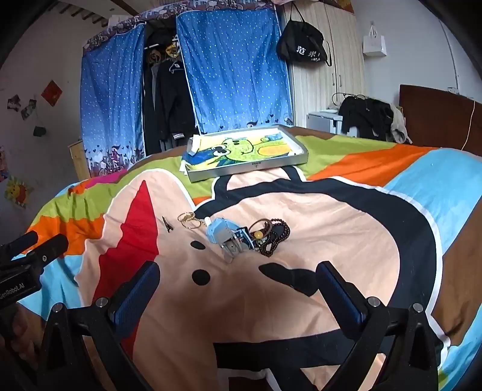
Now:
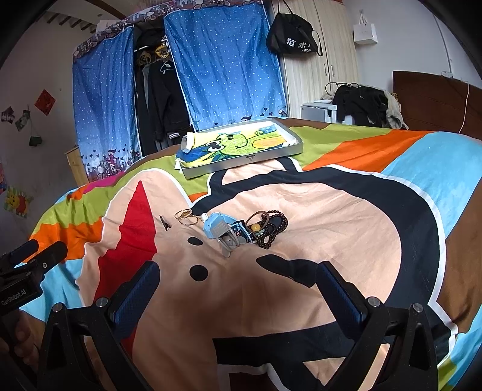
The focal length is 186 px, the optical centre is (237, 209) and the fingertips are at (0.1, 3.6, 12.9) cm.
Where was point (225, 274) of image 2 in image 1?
[227, 280]
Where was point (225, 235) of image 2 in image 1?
[229, 241]
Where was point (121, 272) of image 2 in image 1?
[121, 271]
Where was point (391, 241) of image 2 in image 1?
[391, 255]
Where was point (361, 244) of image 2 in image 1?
[361, 257]
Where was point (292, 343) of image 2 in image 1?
[291, 350]
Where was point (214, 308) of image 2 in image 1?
[216, 313]
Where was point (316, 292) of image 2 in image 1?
[316, 301]
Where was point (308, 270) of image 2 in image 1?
[309, 279]
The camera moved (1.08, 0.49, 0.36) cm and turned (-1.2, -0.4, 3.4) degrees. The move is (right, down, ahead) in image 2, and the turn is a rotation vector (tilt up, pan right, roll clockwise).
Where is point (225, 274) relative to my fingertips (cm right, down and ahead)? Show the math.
In image 1: (227, 280)
Lens distortion: small
Without the rotation = (227, 280) rotated by (1.2, 0.4, -3.4) degrees = (232, 276)
Shift in x = 232 - 225 = 7 px, too small to triangulate
Depth by eye ~ 26.0 cm
Right of the camera ~ -1.8 cm
Down from the camera ~ 9.5 cm
From the fingertips = (right, down, depth) - fingertips = (-1.8, 9.5, 26.0) - (0.1, 3.6, 12.9) = (-1.9, 5.9, 13.1) cm
Is that point where the fingertips would close? no
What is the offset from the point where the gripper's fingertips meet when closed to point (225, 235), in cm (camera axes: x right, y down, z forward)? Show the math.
In image 1: (229, 241)
Lens distortion: small
Without the rotation = (229, 241) rotated by (1.2, 0.4, -3.4) degrees = (232, 237)
Shift in x = 232 - 225 = 7 px, too small to triangulate
Depth by eye ~ 31.2 cm
Right of the camera = (x - centre x) * depth / focal length = (225 - 237) * 31.2 / 186 = -2.0 cm
Down from the camera = (y - centre y) * depth / focal length = (235 - 209) * 31.2 / 186 = 4.4 cm
From the fingertips = (right, down, depth) - fingertips = (-2.0, 4.4, 31.2) - (0.1, 3.6, 12.9) = (-2.1, 0.8, 18.3) cm
Is that point where the fingertips would close? no
